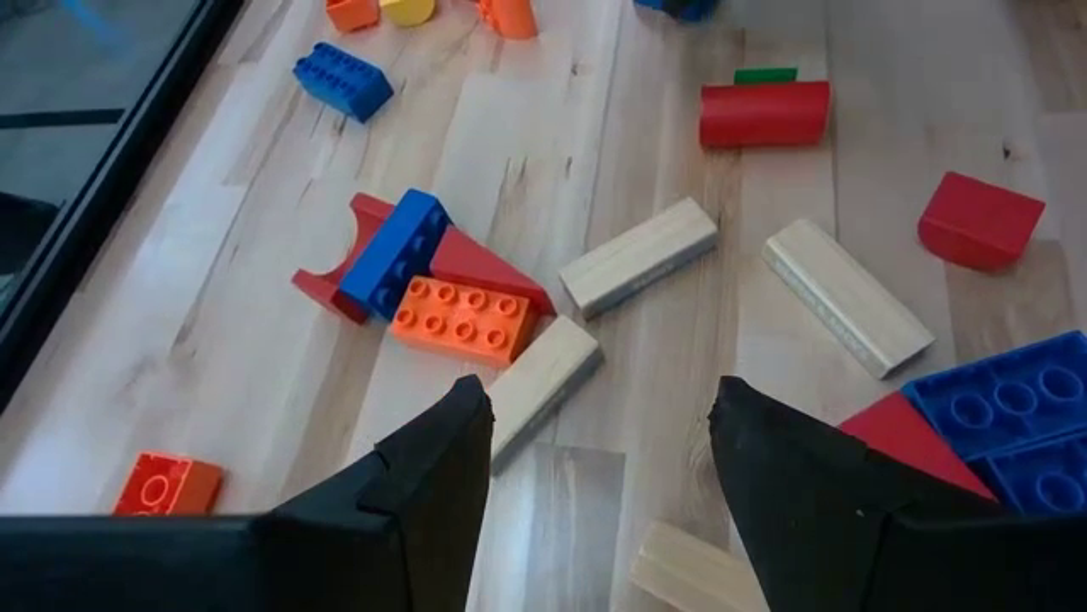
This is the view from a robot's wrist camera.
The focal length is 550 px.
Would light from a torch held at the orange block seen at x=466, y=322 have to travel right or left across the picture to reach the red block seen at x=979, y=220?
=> Right
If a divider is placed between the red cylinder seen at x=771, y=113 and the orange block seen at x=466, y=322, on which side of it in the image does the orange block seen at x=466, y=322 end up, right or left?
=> Left
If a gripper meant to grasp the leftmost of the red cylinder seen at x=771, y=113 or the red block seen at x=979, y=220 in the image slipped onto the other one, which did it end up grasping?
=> The red block
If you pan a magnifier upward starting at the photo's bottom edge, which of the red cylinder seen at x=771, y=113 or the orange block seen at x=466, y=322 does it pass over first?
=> The orange block
